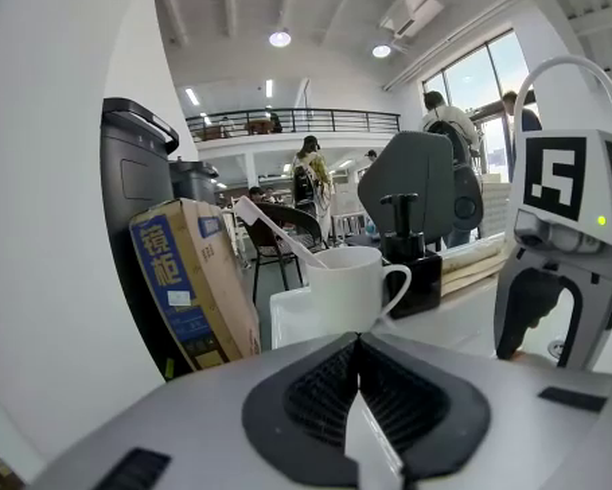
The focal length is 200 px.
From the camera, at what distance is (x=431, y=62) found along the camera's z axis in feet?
11.907

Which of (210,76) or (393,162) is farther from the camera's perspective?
(210,76)

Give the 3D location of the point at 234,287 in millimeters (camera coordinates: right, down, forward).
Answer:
(-299, 176, 850)

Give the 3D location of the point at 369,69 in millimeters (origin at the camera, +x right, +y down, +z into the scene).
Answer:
(1667, -5380, 4766)

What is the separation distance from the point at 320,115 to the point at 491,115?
4514 millimetres

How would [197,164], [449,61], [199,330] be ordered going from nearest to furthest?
1. [199,330]
2. [197,164]
3. [449,61]

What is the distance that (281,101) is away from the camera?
5.090m

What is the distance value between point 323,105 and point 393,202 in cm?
630.3

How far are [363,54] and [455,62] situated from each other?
2.685 metres

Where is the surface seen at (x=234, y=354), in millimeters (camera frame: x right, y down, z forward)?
(-219, 320, 570)

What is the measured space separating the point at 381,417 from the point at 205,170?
158.6 centimetres

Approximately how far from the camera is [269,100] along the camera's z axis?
5005mm

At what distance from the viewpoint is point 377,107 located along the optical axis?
5.255 meters

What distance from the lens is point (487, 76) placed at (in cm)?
263.8

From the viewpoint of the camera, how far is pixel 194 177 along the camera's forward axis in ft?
4.177

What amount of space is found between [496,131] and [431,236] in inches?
205.81

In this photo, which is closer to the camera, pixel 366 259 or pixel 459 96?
pixel 366 259

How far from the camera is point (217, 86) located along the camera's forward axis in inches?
178.50

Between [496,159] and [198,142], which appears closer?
[496,159]

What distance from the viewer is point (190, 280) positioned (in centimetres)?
51.9

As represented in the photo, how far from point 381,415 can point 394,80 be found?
7.199m

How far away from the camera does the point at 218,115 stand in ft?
15.627

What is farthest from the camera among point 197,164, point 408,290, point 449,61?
point 449,61
